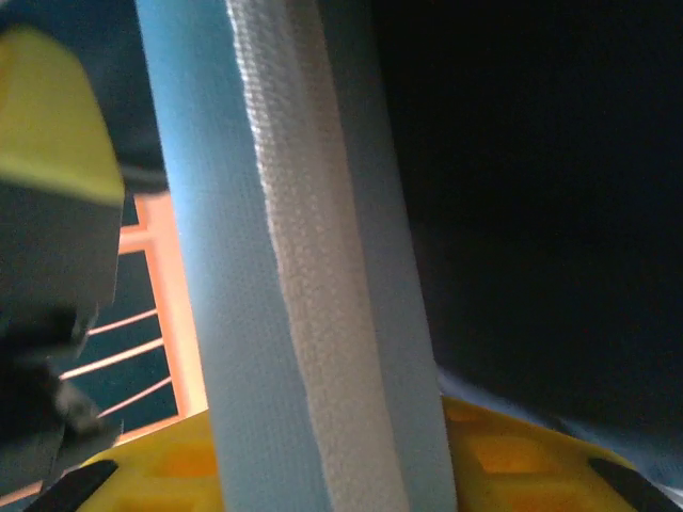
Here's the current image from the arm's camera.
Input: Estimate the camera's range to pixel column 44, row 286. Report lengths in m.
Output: 0.103 m
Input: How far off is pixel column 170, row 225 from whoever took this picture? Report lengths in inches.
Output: 28.2 in
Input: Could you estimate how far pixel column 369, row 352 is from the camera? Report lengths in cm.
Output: 5.0 cm
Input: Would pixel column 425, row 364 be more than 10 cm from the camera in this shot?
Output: no
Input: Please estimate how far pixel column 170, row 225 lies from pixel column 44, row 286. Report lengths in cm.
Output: 65.4 cm
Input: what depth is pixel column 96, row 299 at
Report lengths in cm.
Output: 12.0 cm
